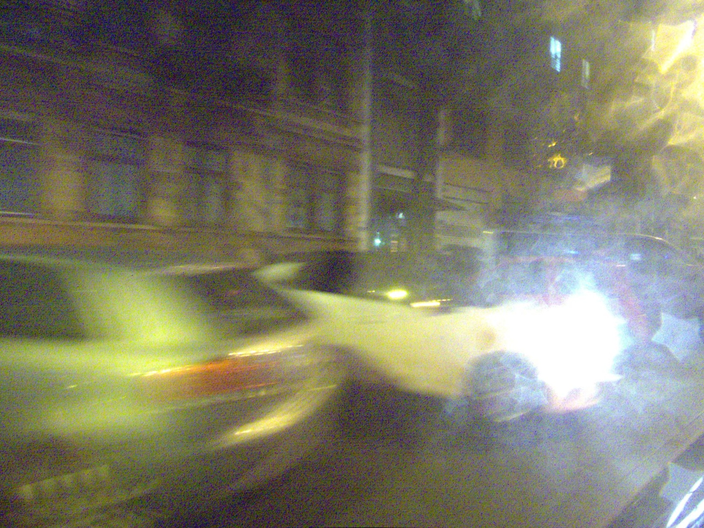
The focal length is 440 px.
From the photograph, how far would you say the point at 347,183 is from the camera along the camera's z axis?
1410 cm

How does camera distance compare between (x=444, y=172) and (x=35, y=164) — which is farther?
(x=444, y=172)

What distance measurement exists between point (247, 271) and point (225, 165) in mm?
9501

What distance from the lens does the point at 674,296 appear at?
294 inches

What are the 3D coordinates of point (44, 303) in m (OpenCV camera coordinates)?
(-1.49, 0.18, 2.18)

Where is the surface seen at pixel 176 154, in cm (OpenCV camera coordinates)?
(-423, -255, 1068)

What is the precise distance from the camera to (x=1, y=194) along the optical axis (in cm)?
1296

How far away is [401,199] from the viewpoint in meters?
14.2

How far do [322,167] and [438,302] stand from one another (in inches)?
405

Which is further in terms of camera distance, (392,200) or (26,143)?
(392,200)

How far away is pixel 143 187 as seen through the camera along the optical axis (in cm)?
1035

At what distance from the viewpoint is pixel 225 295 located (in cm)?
260

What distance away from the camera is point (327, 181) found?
15.5m

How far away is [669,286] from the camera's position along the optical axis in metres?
7.47

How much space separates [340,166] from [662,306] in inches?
373

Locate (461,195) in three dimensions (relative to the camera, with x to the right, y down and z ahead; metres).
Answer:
(4.56, -2.72, 17.89)

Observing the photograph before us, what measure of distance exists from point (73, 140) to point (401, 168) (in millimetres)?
10104

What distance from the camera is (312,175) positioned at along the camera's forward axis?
13.4 meters

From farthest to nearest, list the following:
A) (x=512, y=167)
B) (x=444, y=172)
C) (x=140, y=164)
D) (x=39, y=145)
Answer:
1. (x=512, y=167)
2. (x=444, y=172)
3. (x=140, y=164)
4. (x=39, y=145)

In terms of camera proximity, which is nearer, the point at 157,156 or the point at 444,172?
the point at 157,156

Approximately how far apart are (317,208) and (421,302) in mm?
9756

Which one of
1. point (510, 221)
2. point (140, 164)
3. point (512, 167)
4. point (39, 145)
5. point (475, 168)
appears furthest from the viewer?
point (512, 167)

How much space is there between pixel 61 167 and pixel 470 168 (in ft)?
46.3
